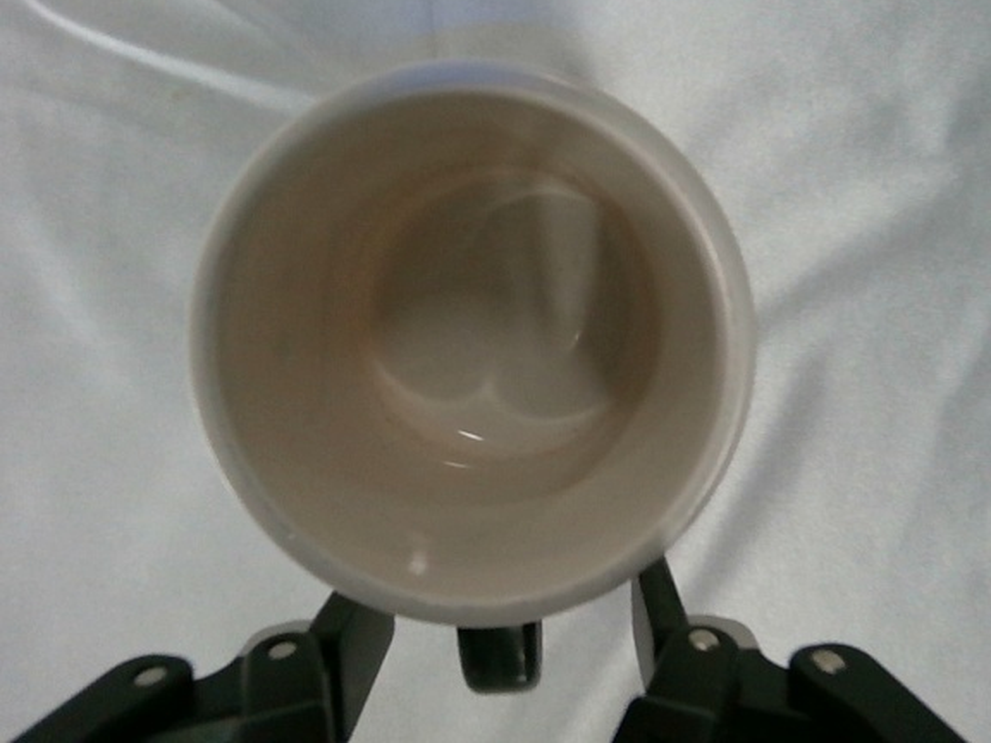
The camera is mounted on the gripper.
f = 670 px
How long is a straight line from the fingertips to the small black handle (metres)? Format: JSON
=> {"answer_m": 0.044}
